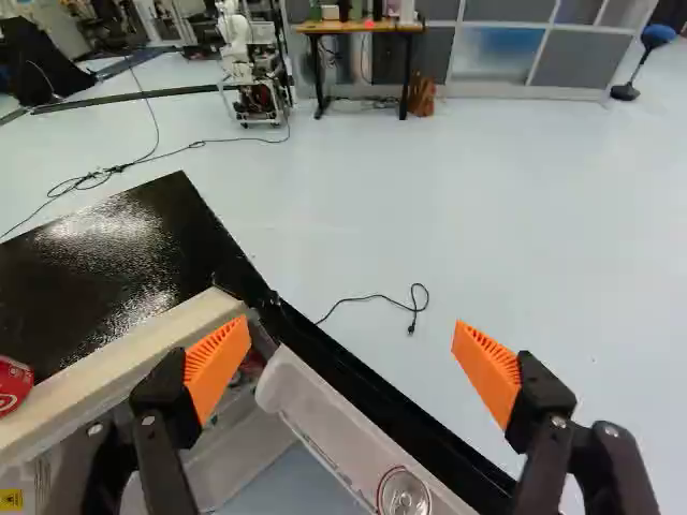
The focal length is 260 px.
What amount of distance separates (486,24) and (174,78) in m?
4.211

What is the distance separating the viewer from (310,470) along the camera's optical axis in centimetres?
83.2

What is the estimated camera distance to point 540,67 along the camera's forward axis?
2629 mm

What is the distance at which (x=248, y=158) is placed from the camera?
2.214 m

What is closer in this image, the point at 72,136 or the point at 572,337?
the point at 572,337

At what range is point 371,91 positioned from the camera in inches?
120.09

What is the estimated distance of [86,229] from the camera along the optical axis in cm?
42.1

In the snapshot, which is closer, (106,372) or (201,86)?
(106,372)

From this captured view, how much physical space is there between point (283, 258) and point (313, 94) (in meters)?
2.643

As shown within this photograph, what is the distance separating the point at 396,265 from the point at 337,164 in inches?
45.14

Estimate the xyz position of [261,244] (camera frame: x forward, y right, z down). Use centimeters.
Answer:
(154.5, -56.3, -15.3)

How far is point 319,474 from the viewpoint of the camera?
0.825m

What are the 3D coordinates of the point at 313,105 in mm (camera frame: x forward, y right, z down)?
(2974, -479, -1905)

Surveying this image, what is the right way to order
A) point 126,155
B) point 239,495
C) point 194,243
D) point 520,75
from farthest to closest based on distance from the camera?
point 520,75 → point 126,155 → point 239,495 → point 194,243

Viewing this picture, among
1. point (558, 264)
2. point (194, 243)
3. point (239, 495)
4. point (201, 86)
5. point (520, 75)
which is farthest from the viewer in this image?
point (201, 86)

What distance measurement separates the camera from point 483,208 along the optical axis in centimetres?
167.5

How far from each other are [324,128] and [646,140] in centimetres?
302.1

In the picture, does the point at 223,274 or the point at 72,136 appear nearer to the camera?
the point at 223,274

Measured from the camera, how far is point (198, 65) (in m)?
4.177

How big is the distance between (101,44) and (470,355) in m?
8.932

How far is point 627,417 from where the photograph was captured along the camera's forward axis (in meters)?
0.909

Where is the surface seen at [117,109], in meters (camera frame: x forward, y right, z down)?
(3.054, -2.917, -1.960)

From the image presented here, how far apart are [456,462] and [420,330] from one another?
37.64 inches
